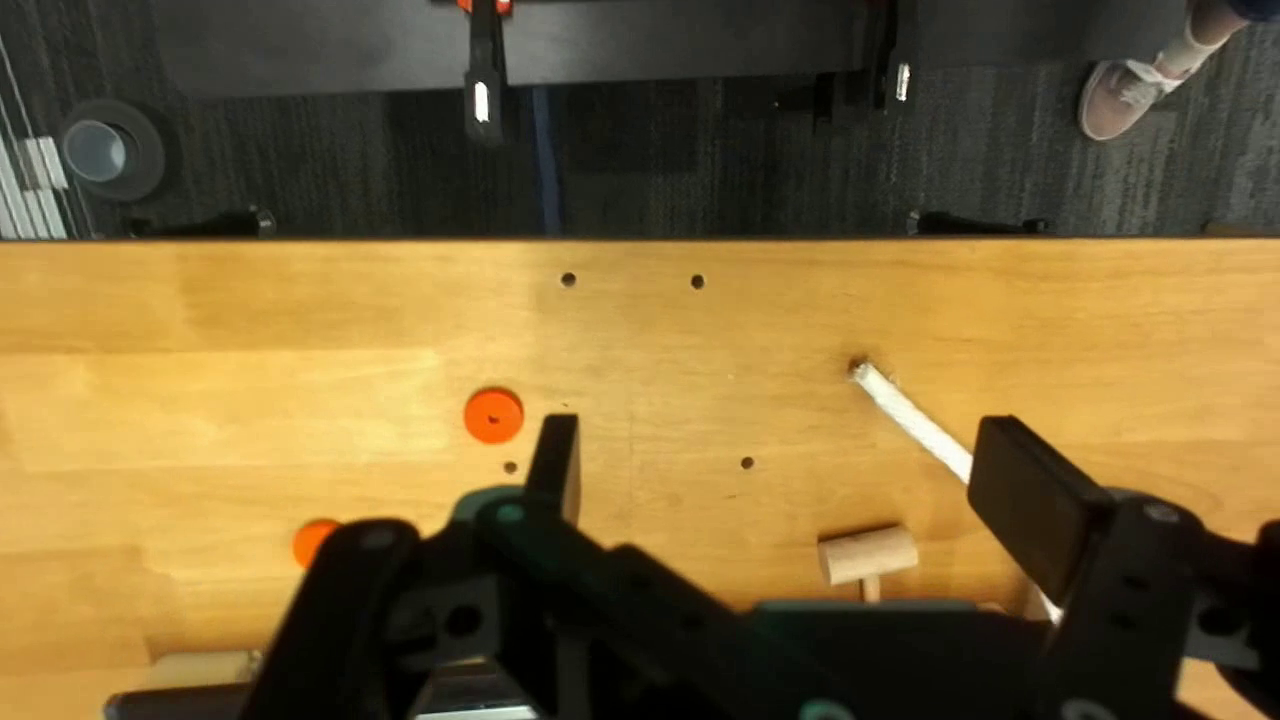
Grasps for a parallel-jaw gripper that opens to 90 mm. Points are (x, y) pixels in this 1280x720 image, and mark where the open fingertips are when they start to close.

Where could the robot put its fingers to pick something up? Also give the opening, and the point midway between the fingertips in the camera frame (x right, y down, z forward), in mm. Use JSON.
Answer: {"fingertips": [[806, 569], [924, 543]], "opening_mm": 86, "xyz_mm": [159, 138, 523]}

